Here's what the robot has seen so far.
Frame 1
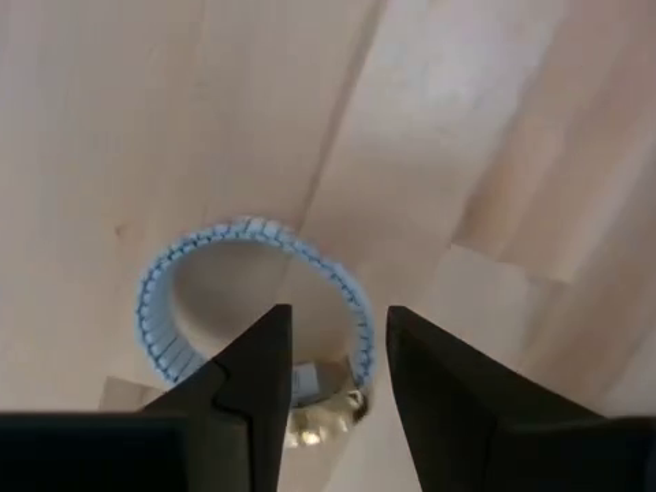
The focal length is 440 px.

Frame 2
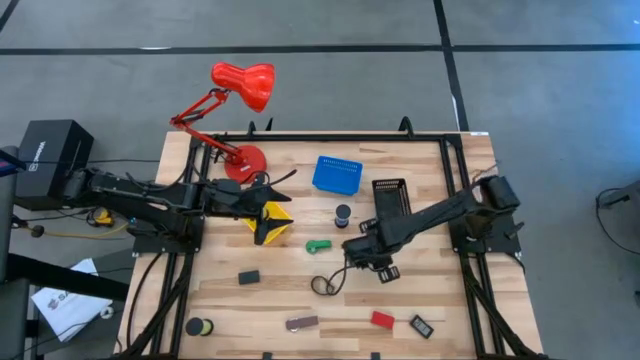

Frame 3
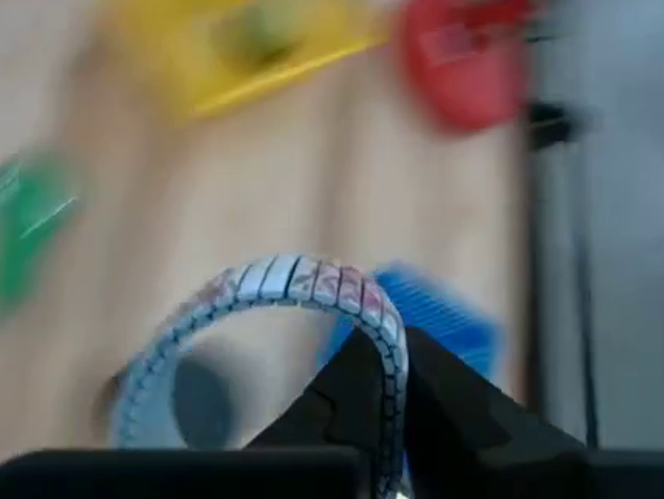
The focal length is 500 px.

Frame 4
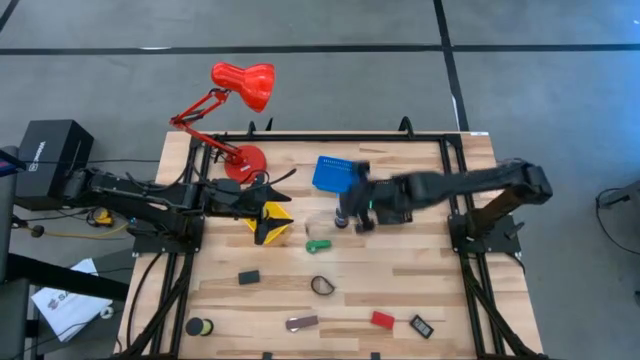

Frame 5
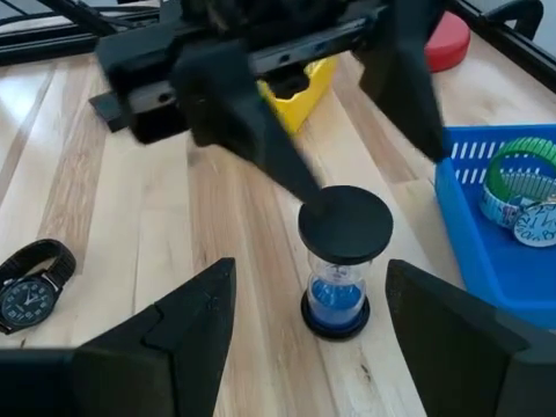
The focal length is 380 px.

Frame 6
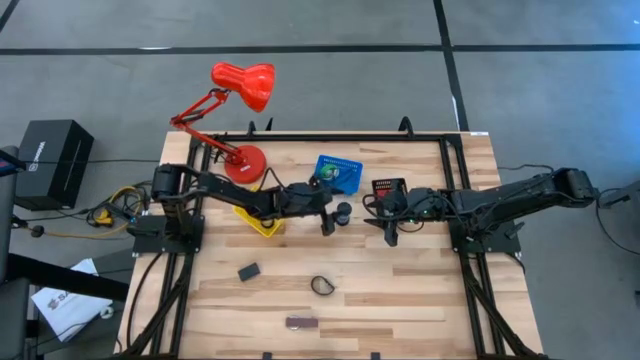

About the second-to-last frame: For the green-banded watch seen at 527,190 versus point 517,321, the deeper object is the green-banded watch seen at 527,190.
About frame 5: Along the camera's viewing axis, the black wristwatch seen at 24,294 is 0.253 meters out.
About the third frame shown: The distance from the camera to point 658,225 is 2.449 meters.
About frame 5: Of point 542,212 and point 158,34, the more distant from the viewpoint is point 542,212.
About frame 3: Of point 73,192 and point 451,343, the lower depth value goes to point 73,192.
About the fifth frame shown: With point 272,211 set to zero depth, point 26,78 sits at 0.193 meters.
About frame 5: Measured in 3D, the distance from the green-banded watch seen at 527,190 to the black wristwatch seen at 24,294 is 0.385 meters.
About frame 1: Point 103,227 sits 0.121 meters from the camera.
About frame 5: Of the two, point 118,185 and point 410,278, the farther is point 118,185.
